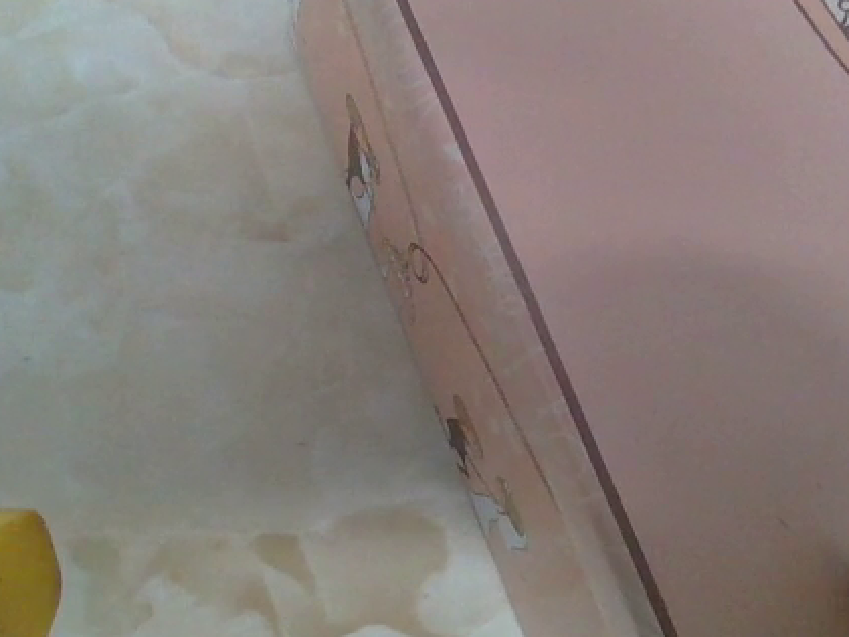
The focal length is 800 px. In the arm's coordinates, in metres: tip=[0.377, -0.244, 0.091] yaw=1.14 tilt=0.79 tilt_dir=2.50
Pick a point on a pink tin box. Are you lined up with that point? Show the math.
Pink tin box: at (708, 77)
Spot straight below the gripper: (374, 544)
Error right in the image ≈ 0.032 m
Error up in the image ≈ 0.061 m
Image right, in the arm's axes = (cos(yaw), sin(yaw)) = (cos(1.14), sin(1.14)) = (0.418, 0.909)
Image up, in the arm's axes = (-sin(yaw), cos(yaw)) = (-0.909, 0.418)
Move = error right · image right + error up · image up = 0.032 · (0.418, 0.909) + 0.061 · (-0.909, 0.418) = (-0.042, 0.055) m
Goal = tip + move = (0.377, -0.244) + (-0.042, 0.055) = (0.335, -0.189) m
Distance to move = √((-0.042)² + 0.055²) = 0.069 m
Lined up (within 0.02 m)? 0.069 ≥ 0.02, so no
